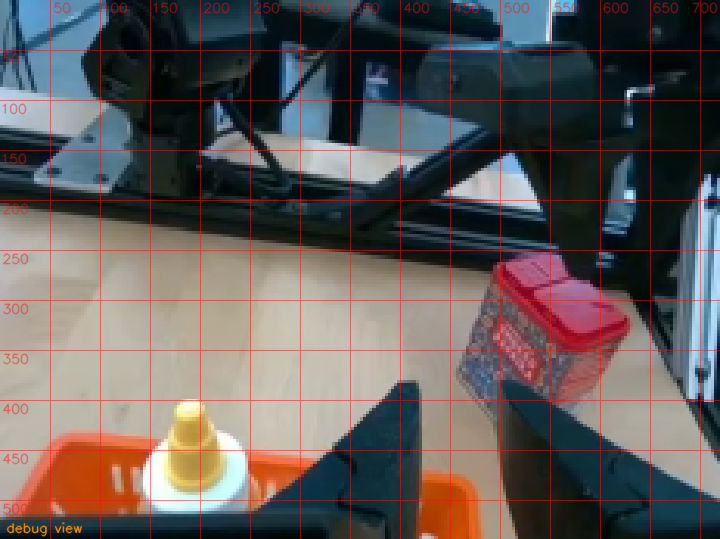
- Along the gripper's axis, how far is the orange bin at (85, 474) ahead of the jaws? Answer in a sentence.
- The forward offset of the orange bin at (85, 474) from the gripper's fingertips along the approach axis is 2.4 inches.
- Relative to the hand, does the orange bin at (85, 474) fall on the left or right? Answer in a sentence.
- The orange bin at (85, 474) is positioned to the gripper's left.
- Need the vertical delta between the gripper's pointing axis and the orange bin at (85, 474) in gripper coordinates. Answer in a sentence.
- In the wrist view, the vertical jog that puts the tool tip in line with the orange bin at (85, 474) is 2.6 inches down.
